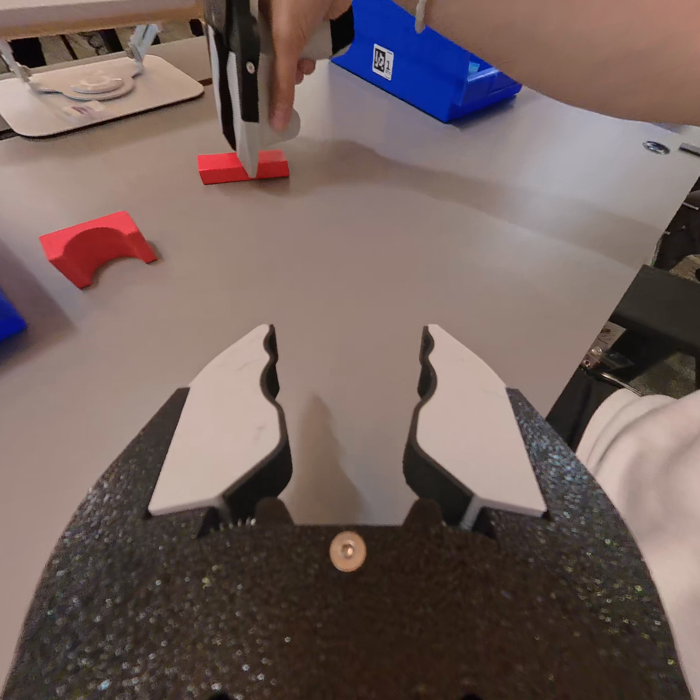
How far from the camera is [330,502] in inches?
6.59

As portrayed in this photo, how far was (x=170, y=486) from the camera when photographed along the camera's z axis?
63mm

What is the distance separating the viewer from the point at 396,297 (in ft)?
0.81

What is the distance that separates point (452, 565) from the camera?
4.7 cm

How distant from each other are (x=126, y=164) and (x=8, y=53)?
0.17m

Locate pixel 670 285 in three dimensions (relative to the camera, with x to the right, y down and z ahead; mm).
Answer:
(356, -72, 327)

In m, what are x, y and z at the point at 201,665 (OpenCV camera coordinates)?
(-0.019, 0.041, 0.038)

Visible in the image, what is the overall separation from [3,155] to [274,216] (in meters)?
0.30

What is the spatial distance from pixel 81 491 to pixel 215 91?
353mm

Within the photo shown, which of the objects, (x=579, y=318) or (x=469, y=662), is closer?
(x=469, y=662)

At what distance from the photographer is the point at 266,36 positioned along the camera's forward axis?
23.0 centimetres

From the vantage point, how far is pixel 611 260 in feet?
0.94

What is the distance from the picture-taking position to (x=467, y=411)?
0.265ft

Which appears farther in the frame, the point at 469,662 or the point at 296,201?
the point at 296,201

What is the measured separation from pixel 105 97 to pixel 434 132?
0.42 metres

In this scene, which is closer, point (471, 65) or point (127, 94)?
point (127, 94)

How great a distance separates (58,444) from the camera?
0.17 metres
